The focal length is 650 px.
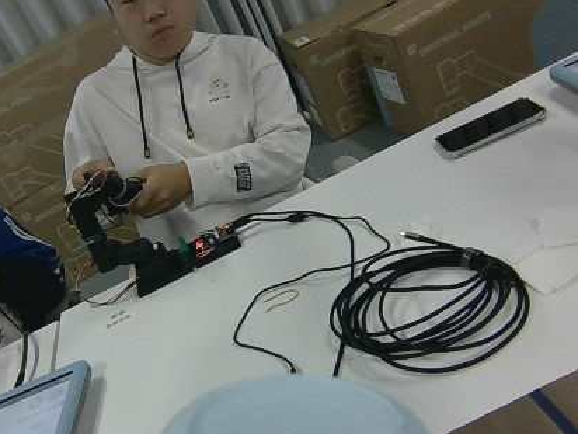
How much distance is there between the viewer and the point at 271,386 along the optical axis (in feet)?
0.474

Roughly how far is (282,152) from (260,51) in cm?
26.2

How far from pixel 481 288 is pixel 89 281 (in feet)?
2.586

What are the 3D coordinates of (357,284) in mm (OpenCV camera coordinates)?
(88, 88, 857)

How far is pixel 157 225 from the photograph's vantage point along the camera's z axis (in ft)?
4.486

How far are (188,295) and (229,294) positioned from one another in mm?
82

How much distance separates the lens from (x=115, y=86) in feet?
4.690

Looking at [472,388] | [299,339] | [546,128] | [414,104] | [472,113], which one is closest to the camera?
[472,388]

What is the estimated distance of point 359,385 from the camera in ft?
0.476

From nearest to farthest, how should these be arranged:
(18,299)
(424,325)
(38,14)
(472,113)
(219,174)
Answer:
(424,325)
(472,113)
(219,174)
(18,299)
(38,14)

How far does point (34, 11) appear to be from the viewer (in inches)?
115.89

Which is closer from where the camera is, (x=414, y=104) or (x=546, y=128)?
(x=546, y=128)

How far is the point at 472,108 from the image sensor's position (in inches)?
46.65

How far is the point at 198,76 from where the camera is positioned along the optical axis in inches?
55.80

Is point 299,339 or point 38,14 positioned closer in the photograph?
point 299,339

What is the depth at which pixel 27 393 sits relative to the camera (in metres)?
0.924

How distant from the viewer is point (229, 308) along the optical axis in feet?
3.178

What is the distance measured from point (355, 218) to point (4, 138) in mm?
2080

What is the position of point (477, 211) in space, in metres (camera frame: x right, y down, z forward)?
(0.261, -0.007, 0.930)

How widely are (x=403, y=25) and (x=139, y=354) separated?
2003 millimetres

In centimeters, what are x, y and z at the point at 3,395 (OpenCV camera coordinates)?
(-42.7, 26.7, 94.1)

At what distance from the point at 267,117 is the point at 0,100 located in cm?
162.9
